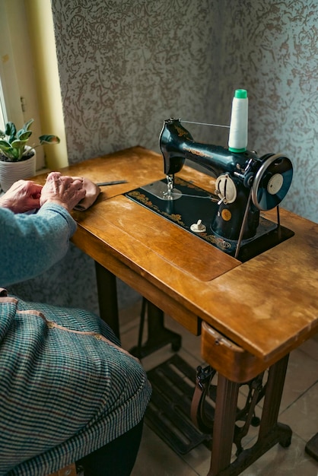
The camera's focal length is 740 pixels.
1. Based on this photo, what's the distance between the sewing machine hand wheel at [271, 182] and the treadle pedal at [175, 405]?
2.9 feet.
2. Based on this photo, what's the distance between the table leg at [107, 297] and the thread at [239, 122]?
2.6 feet.
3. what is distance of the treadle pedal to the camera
7.7 feet.
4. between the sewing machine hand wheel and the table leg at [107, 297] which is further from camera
The table leg.
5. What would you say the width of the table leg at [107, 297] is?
0.2 feet.
